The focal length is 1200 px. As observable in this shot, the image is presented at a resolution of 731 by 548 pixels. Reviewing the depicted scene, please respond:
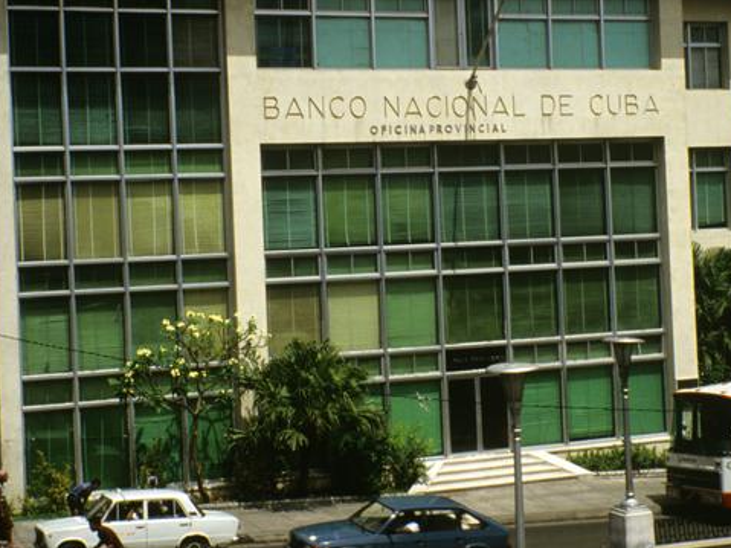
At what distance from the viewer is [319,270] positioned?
31.4 meters

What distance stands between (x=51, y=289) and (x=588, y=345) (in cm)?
1501

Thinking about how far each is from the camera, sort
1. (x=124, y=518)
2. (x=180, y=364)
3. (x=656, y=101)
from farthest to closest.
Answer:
(x=656, y=101) → (x=180, y=364) → (x=124, y=518)

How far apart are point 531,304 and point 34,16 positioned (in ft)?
50.0

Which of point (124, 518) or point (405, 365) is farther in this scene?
point (405, 365)

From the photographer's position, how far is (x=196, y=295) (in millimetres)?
30191

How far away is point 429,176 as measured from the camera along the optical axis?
32.4 meters

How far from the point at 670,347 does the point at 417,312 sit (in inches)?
310

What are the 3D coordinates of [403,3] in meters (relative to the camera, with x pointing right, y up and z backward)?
(1.01, 7.19, -31.83)

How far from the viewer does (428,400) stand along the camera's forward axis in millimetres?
32706

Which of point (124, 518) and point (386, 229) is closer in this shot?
point (124, 518)

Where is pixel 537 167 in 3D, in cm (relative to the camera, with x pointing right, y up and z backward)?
(480, 297, -3345)

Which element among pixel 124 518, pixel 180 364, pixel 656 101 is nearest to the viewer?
pixel 124 518

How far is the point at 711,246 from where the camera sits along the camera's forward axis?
39.0 metres

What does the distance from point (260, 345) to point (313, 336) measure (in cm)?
192

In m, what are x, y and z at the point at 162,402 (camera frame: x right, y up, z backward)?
(-4.76, -3.00, -28.37)

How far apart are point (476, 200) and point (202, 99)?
805cm

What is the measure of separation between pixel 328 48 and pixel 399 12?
7.24 ft

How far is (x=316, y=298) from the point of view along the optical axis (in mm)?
31557

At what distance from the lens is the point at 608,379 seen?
34.7m

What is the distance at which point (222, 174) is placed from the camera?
3027 cm

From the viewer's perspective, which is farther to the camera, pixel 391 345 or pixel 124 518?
pixel 391 345

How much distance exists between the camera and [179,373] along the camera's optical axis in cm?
2822
